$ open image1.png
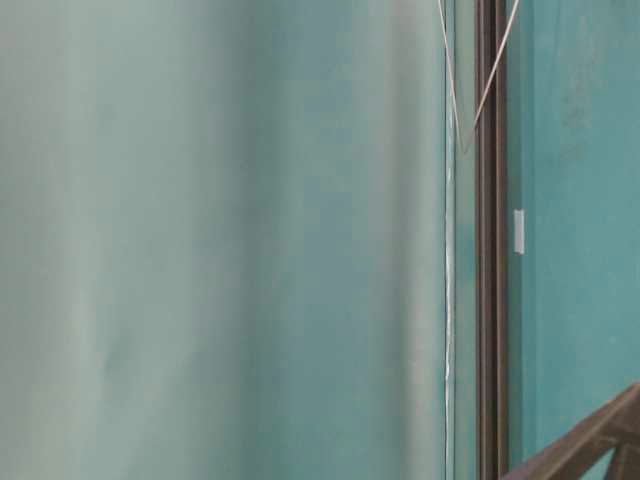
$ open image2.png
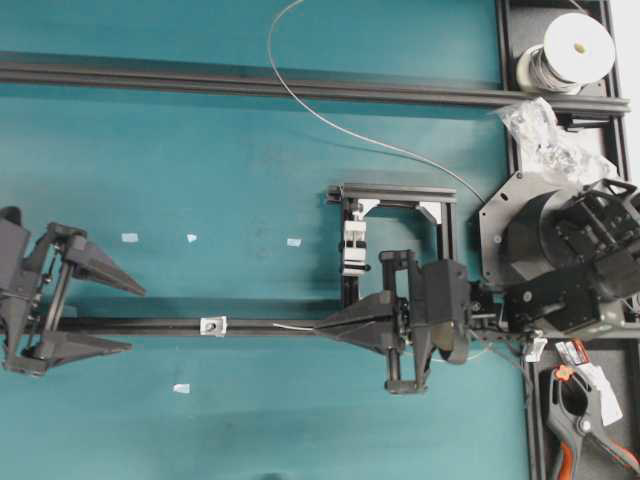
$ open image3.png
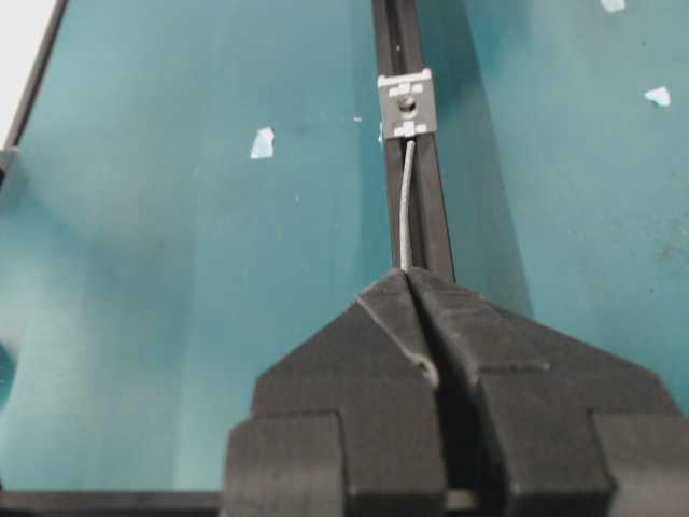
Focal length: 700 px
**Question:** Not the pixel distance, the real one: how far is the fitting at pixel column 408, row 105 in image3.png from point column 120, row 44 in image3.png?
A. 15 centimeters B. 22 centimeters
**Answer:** B

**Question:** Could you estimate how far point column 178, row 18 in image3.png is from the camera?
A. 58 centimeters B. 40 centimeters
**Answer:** B

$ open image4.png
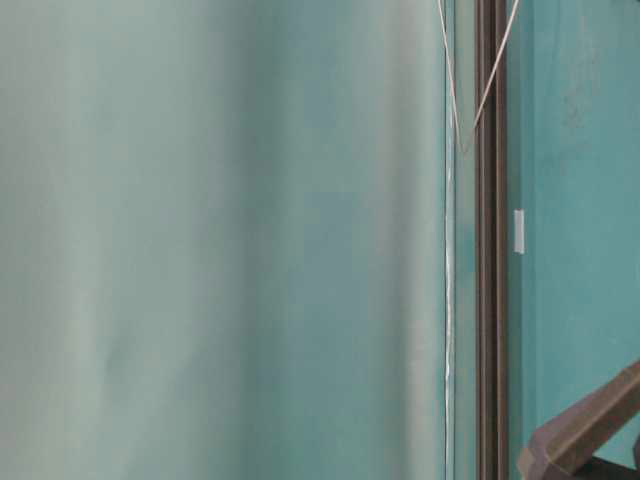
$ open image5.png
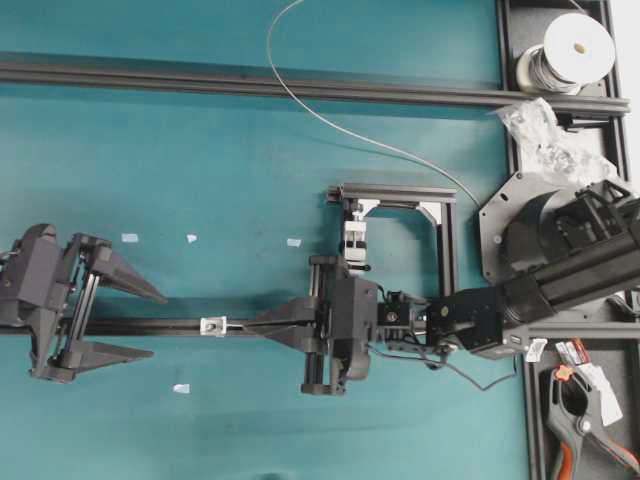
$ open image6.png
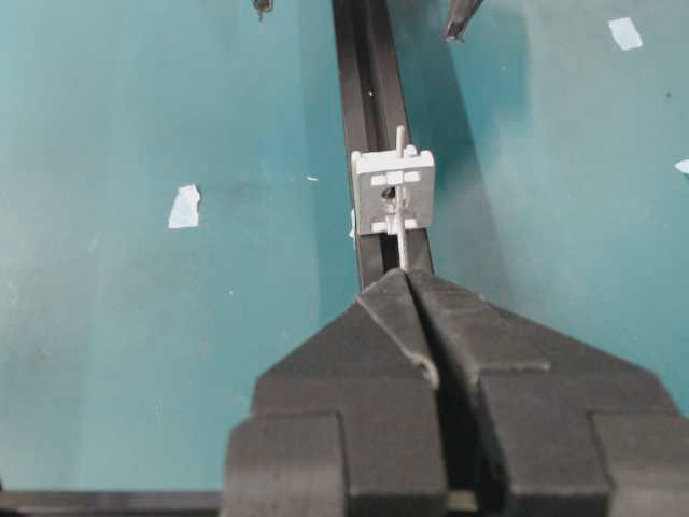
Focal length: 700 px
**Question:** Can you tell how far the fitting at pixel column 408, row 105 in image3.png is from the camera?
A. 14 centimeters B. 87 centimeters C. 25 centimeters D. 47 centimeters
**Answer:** C

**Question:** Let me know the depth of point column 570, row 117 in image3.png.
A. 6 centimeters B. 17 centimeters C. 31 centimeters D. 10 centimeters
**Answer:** C

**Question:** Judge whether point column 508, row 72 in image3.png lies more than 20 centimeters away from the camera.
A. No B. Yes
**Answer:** B

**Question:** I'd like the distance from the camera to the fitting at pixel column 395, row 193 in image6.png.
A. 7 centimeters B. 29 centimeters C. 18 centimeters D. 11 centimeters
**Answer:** C

